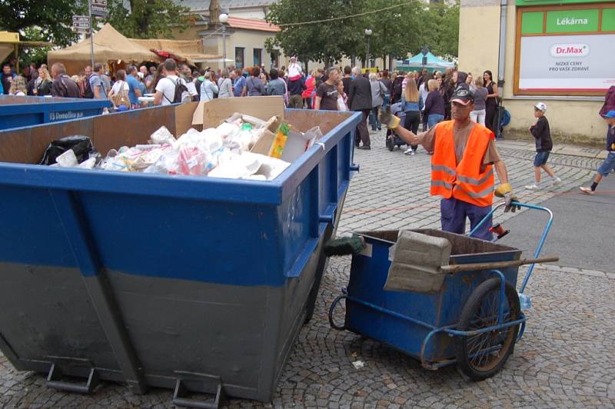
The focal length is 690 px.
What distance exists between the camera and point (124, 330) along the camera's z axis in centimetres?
353

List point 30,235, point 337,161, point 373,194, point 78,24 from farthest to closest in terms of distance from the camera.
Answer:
point 78,24 → point 373,194 → point 337,161 → point 30,235

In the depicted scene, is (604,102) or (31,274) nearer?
(31,274)

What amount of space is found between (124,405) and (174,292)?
3.06 ft

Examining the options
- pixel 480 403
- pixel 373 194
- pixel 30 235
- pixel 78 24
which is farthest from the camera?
pixel 78 24

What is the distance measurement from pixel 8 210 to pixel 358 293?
7.43 feet

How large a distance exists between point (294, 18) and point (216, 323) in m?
39.3

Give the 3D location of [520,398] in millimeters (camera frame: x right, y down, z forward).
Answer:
(1273, 1159, 4113)

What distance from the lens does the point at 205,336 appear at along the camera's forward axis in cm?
347

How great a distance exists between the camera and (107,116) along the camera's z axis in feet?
16.4

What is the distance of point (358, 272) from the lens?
4.55 m

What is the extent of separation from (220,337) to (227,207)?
2.71 feet

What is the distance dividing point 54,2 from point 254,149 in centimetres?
3030

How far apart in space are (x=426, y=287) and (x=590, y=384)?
1.37 meters

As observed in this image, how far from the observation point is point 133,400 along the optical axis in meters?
3.85

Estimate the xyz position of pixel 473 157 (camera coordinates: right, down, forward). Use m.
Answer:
(1.27, -0.36, 5.28)

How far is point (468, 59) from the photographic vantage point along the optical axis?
17062 millimetres

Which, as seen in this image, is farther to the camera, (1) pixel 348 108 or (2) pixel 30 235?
(1) pixel 348 108

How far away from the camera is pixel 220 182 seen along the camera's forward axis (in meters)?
2.85

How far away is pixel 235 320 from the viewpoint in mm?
3367

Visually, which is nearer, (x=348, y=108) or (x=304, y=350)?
(x=304, y=350)

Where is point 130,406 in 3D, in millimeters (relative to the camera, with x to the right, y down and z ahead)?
(-979, 1115, 3807)

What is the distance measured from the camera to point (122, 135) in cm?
522
